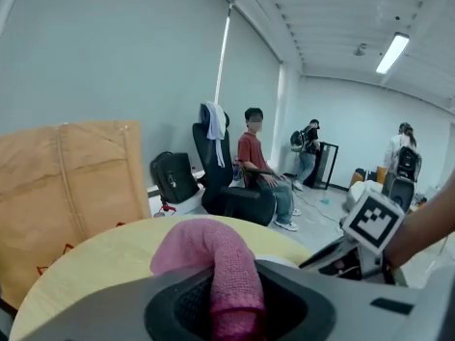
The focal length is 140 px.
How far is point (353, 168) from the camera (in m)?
2.741
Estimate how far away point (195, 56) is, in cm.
101.6
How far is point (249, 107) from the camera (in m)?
1.883
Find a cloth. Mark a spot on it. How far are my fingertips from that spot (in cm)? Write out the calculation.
Where the fingertips would meet: pixel (243, 253), depth ~ 11.0 cm
Cloth: pixel (216, 132), depth ~ 102.4 cm
Ahead = object depth - fingertip depth = 102.4 - 11.0 = 91.4 cm
Right of the fingertips ~ -13.4 cm
Down from the fingertips ~ -45.5 cm
Total distance = sqrt(ahead**2 + right**2 + down**2) = sqrt(91.4**2 + (-13.4)**2 + (-45.5)**2) = 103.0 cm
